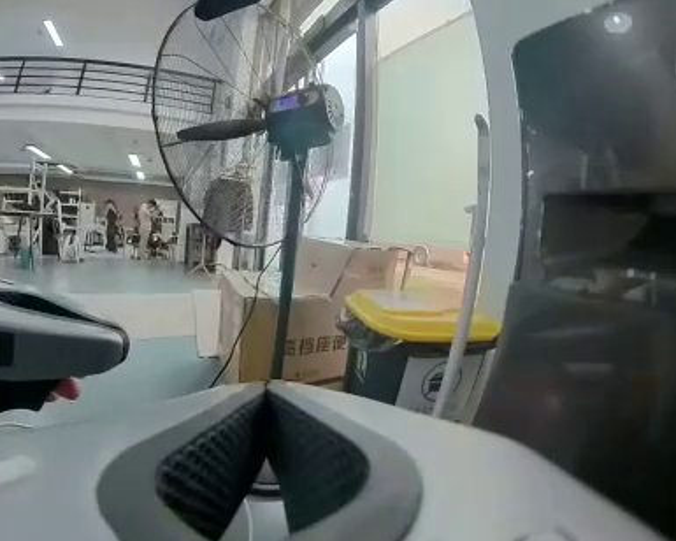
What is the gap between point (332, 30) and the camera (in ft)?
5.97

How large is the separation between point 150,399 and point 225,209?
0.86 m

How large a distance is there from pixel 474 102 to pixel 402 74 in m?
0.58

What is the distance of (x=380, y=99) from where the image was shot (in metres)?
1.61

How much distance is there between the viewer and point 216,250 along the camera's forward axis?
3.51 m

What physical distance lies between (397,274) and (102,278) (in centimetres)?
303.1

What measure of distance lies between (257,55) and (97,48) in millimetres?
5349

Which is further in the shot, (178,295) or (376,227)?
(178,295)

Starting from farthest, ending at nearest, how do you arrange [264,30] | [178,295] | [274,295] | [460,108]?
[178,295]
[460,108]
[274,295]
[264,30]

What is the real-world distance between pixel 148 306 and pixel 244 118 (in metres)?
1.86

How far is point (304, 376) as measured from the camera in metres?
1.10

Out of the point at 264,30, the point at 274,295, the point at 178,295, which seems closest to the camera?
the point at 264,30

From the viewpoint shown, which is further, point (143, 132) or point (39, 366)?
point (143, 132)

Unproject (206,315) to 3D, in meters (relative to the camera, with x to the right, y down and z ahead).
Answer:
(-0.983, 0.357, 1.836)

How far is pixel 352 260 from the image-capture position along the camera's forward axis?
1.12 metres

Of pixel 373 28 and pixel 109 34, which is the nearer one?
pixel 373 28

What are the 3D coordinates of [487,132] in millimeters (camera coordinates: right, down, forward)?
(281, -239, 441)

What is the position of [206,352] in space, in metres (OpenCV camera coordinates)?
(-0.700, 0.464, 1.304)

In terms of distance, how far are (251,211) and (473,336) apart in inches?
26.01

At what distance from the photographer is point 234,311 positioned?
0.99m

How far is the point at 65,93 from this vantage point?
2289mm

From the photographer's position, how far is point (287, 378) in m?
1.05

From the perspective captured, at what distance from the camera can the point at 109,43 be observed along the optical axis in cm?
257.0
